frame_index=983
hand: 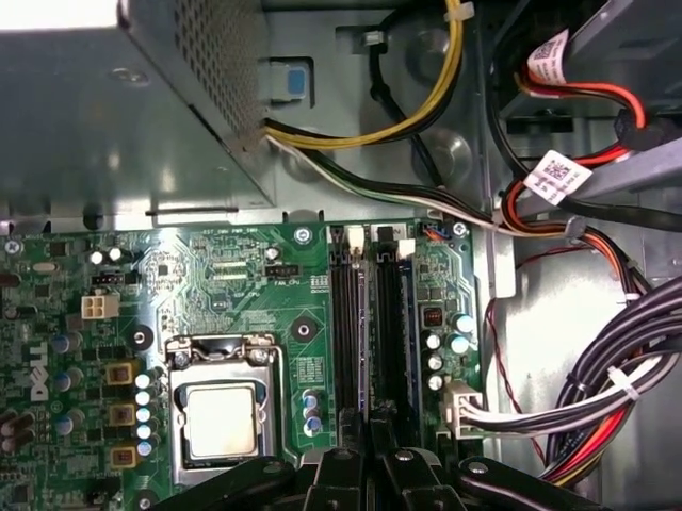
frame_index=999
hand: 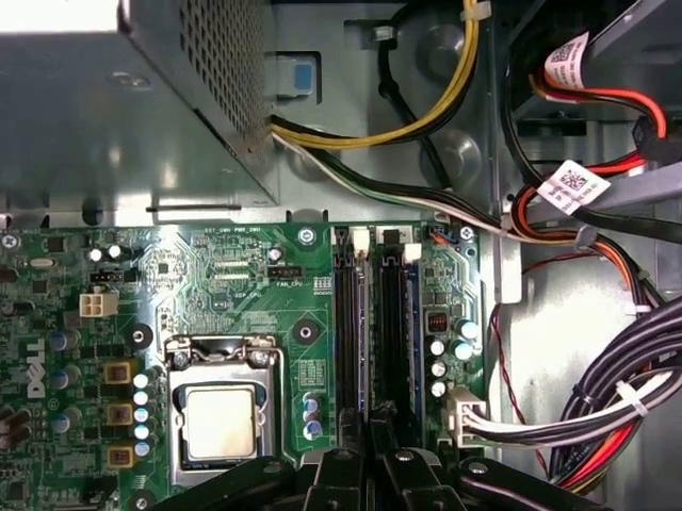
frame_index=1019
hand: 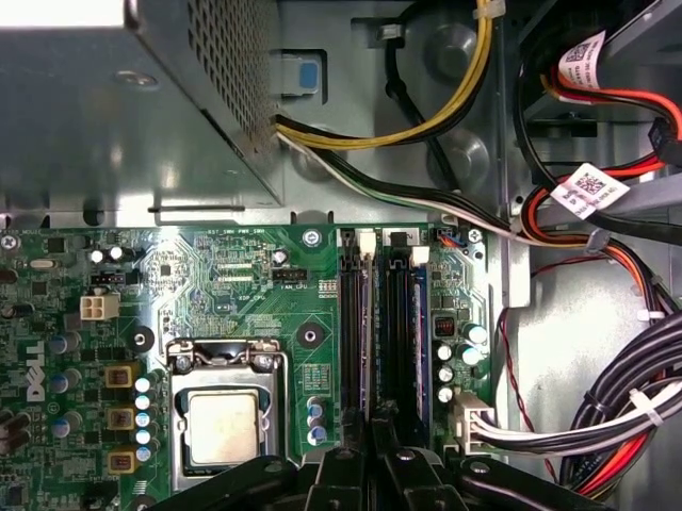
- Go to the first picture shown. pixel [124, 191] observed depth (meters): 0.154
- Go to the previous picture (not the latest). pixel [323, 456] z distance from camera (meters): 0.103
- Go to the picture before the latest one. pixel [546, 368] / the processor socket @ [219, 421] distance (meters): 0.159
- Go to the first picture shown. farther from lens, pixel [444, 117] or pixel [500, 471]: pixel [444, 117]
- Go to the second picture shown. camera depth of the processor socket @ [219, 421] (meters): 0.184
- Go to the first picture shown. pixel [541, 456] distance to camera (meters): 0.201
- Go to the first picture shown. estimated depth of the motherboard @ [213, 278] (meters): 0.195
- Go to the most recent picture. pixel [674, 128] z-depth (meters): 0.118
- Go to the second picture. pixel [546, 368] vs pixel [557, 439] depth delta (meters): 0.065
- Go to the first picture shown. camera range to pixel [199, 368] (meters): 0.188
